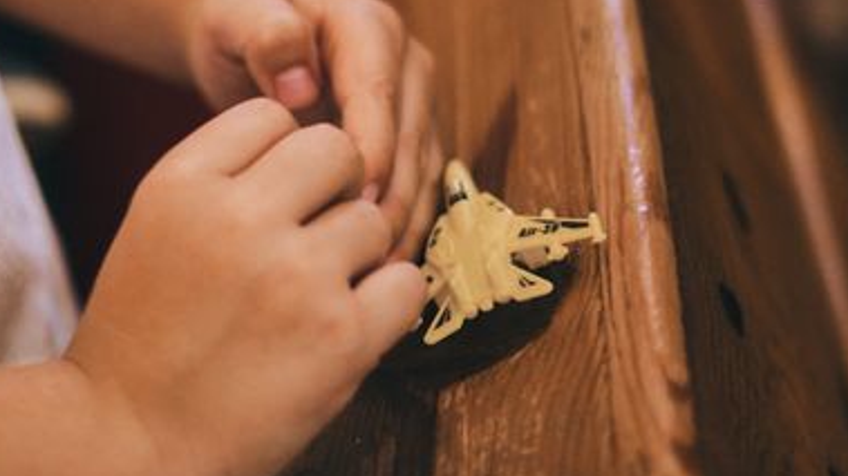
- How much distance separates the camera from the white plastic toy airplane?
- approximately 38.6 cm
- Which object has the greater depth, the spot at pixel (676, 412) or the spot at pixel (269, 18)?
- the spot at pixel (269, 18)
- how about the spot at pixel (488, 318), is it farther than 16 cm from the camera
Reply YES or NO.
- YES
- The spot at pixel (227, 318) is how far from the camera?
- approximately 35.4 cm
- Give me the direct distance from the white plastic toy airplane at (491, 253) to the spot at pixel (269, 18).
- approximately 9.7 cm
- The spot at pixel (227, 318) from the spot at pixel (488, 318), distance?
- approximately 7.3 cm
